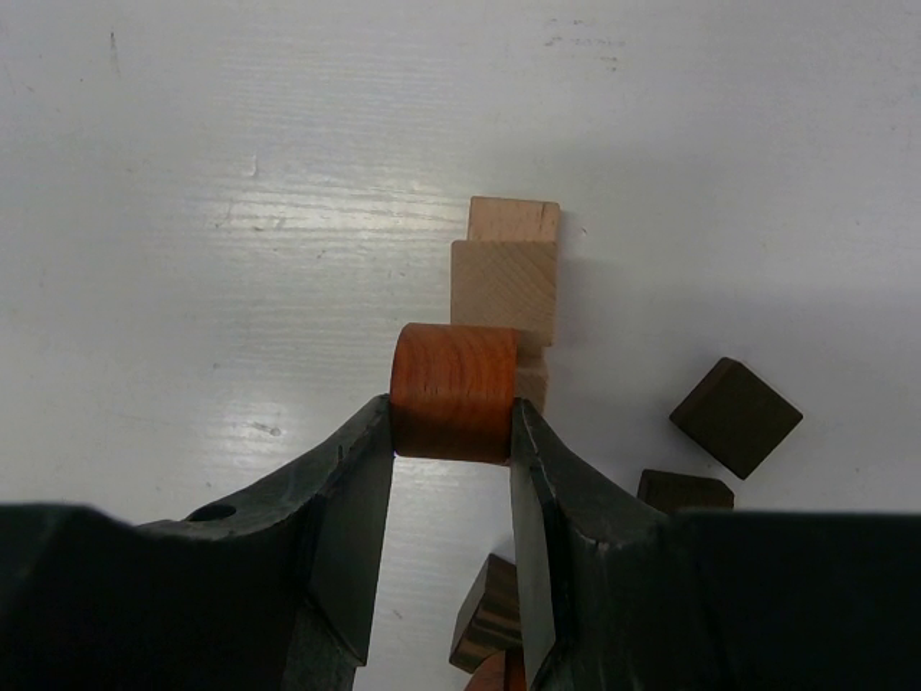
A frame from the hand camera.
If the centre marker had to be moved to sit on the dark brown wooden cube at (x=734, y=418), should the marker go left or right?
right
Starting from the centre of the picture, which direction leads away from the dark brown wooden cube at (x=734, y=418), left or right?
left
